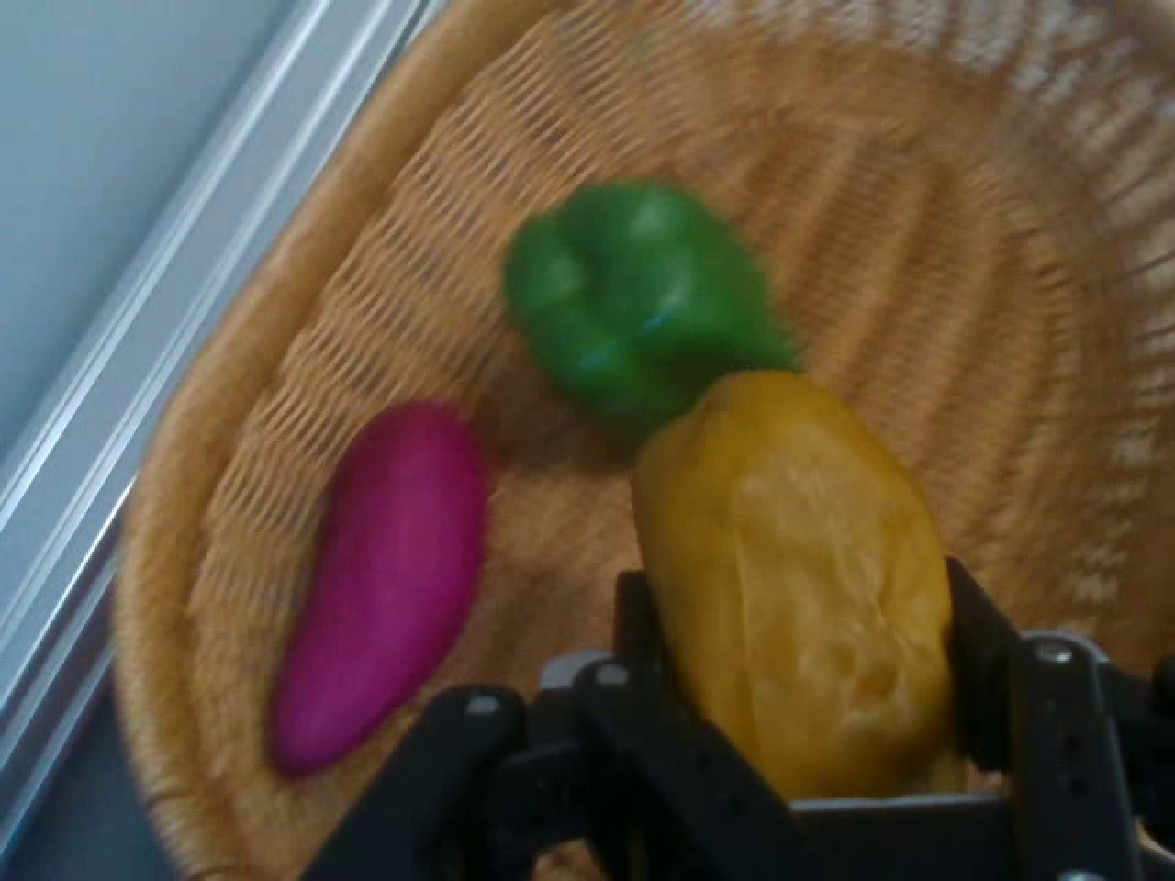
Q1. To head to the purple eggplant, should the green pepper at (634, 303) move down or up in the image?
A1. down

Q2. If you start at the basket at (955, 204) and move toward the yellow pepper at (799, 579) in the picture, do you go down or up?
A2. down

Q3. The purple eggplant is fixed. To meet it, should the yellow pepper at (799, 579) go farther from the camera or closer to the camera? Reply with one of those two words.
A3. farther

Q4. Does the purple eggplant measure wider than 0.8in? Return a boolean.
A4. true

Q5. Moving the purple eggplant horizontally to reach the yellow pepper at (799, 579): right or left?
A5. right

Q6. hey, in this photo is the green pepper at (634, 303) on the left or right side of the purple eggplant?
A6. right

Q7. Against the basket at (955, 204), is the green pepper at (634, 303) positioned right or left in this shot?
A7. left

